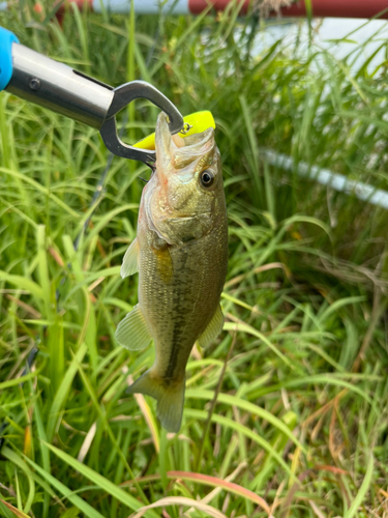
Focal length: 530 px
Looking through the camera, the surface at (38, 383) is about 0.454 metres away.
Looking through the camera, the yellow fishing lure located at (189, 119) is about 0.335 metres away.
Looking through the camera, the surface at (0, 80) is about 0.274 metres away.
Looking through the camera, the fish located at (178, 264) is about 0.331 metres away.
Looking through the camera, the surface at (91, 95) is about 0.288 metres away.
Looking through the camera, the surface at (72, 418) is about 0.447 metres away.
